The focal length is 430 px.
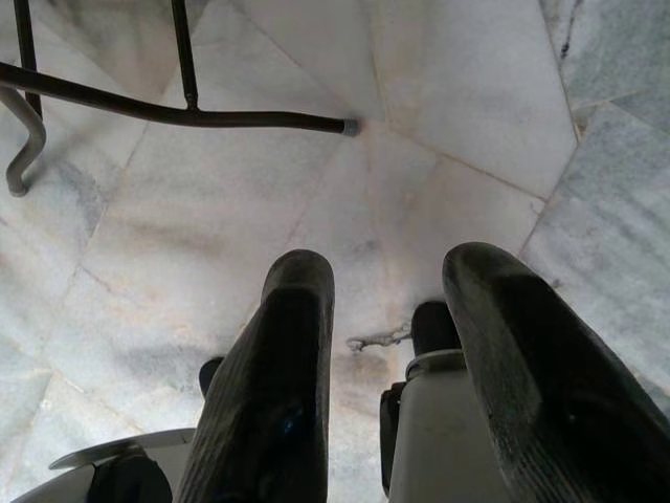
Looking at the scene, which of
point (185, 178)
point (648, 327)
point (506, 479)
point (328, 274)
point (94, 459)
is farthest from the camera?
point (185, 178)

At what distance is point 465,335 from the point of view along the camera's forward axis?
9.1cm

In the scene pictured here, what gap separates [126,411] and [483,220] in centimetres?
65.9

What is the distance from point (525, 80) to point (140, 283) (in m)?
0.69

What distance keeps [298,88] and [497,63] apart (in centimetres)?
30.7

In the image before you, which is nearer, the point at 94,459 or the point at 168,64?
the point at 94,459

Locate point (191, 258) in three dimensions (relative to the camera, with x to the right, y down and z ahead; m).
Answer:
(-0.239, 0.016, 0.696)

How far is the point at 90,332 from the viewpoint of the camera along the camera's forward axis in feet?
2.38

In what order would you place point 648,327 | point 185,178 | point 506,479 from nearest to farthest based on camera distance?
point 506,479 → point 648,327 → point 185,178

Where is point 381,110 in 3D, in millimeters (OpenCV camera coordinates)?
(71, -213, 653)

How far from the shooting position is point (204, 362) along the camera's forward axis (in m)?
0.69

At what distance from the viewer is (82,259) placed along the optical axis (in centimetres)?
73.2

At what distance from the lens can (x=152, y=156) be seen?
28.12 inches

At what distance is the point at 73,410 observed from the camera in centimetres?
72.7

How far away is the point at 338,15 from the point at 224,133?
26.4 centimetres

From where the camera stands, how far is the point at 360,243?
652mm

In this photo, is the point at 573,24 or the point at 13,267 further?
the point at 13,267

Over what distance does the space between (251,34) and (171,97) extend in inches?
6.75

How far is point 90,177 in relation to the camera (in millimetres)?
735

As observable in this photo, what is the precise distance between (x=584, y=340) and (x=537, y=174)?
0.62 meters

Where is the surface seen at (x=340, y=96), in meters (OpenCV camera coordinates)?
(0.008, -0.239, 0.665)

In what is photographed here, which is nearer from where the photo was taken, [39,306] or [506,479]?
[506,479]

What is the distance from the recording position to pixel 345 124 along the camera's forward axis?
65.1cm
